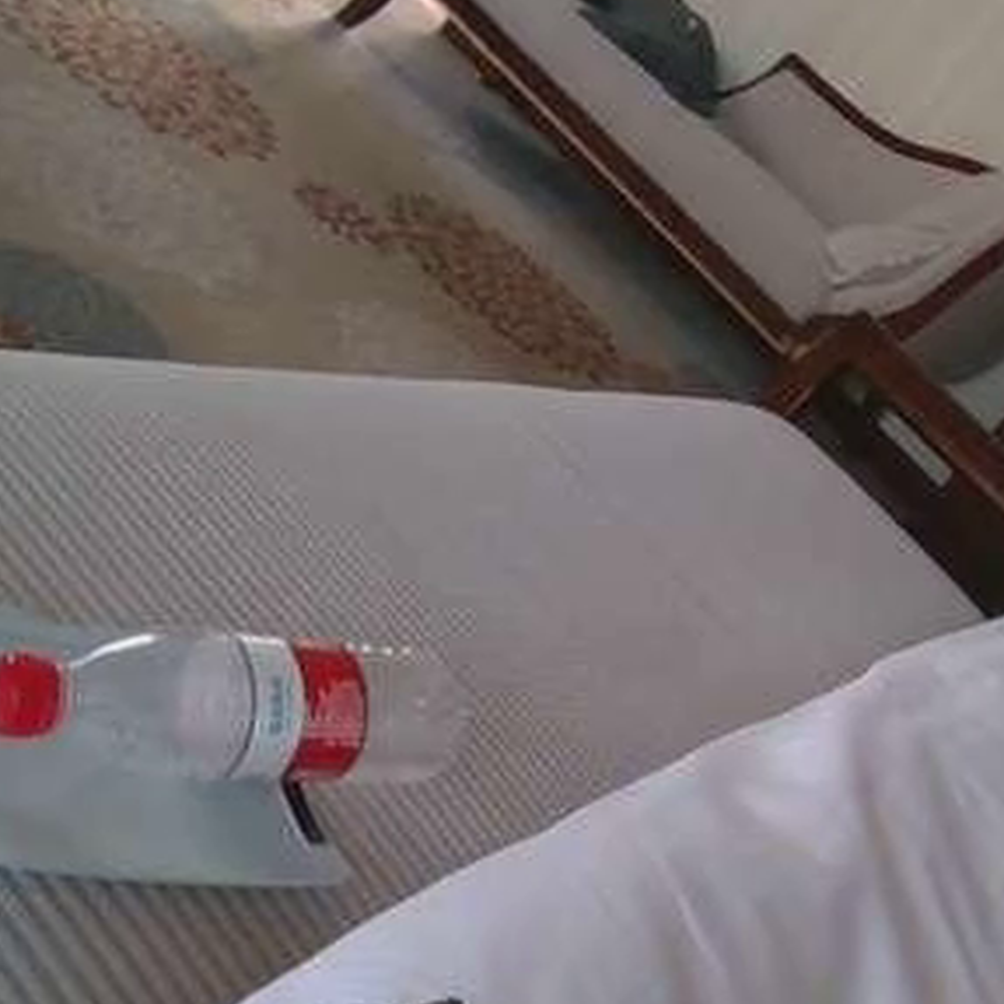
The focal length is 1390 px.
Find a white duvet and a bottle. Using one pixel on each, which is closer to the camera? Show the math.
White duvet: pixel (844, 928), depth ~ 48.1 cm
Bottle: pixel (190, 708), depth ~ 55.4 cm
Depths: 48.1 < 55.4
Closer to the camera: white duvet
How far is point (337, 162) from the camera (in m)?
2.663
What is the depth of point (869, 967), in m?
0.474
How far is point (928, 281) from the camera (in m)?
2.916
